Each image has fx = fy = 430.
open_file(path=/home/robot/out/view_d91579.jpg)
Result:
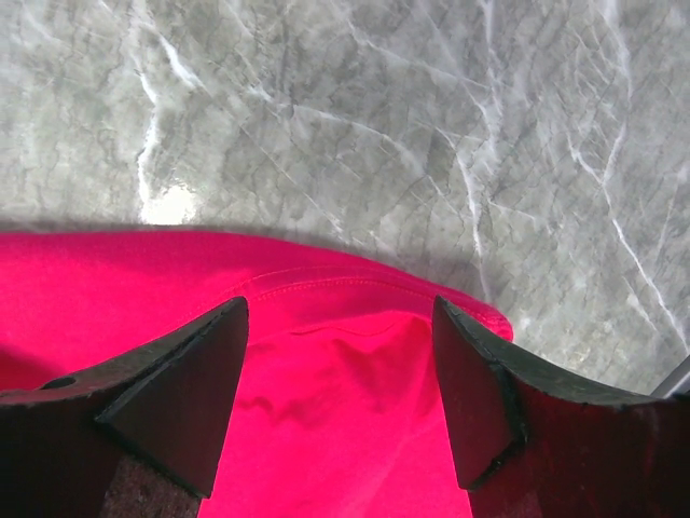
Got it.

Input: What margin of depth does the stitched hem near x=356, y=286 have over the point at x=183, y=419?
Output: Approximately 10.2 centimeters.
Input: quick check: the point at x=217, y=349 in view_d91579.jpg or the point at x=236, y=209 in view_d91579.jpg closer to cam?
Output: The point at x=217, y=349 in view_d91579.jpg, it seems.
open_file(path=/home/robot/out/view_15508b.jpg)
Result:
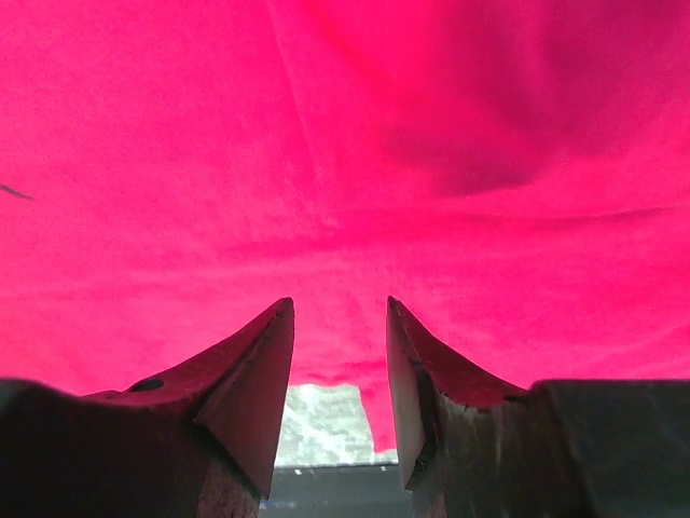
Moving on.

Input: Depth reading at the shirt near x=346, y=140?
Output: 16.5 centimeters or so.
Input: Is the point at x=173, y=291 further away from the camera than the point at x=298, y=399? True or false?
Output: false
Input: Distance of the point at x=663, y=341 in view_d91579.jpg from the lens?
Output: Roughly 25.6 centimeters.
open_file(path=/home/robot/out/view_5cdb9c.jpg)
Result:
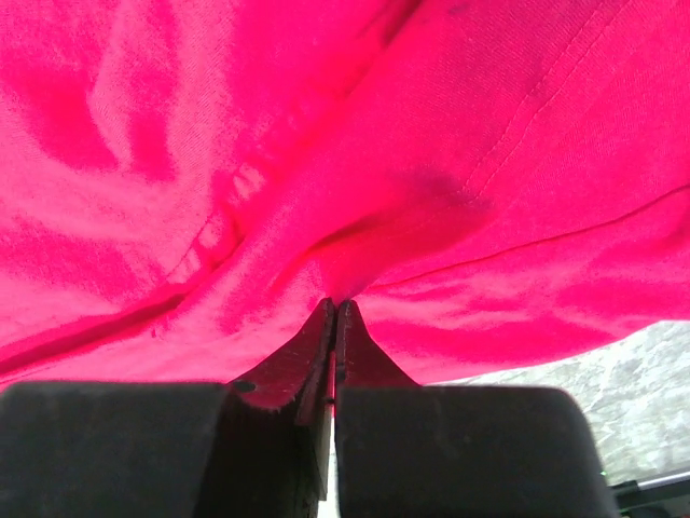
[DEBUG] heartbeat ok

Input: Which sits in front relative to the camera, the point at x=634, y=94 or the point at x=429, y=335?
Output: The point at x=634, y=94 is in front.
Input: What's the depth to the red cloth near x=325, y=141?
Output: Approximately 14.0 centimeters.
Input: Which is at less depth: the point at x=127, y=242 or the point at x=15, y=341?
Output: the point at x=127, y=242
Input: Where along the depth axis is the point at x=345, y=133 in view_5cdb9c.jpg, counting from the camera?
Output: 13.8 centimeters.
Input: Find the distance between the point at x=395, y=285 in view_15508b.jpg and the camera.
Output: It's roughly 21.6 centimeters from the lens.
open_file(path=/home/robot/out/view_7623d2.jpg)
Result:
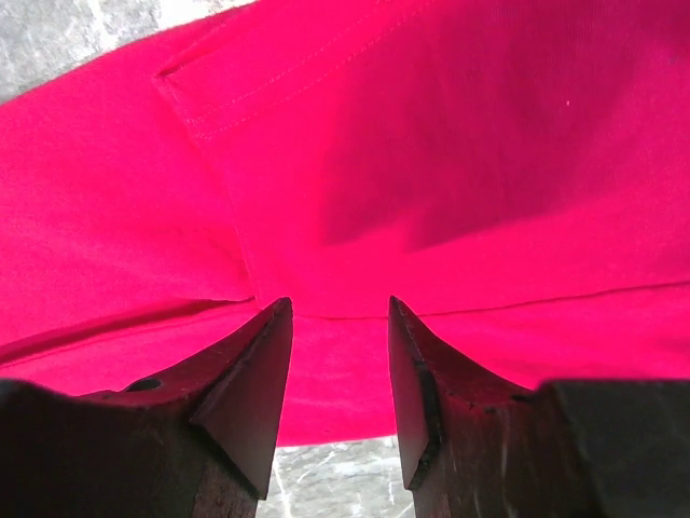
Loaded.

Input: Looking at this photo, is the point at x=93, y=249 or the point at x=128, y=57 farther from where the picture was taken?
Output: The more distant is the point at x=93, y=249.
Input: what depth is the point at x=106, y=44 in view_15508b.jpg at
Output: Approximately 14.7 centimeters.
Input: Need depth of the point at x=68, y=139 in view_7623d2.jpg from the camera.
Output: That's 14.9 centimeters.
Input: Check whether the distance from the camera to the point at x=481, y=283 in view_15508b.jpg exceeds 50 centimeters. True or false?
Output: false
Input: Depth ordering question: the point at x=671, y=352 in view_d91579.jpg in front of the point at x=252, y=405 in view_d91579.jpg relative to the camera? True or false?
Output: false
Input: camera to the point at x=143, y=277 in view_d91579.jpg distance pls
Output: The point at x=143, y=277 in view_d91579.jpg sits about 18.2 centimeters away.
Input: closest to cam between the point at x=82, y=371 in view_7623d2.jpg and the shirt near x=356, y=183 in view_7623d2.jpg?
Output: Going with the shirt near x=356, y=183 in view_7623d2.jpg.
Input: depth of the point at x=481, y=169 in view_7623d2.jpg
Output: Around 15.6 centimeters.
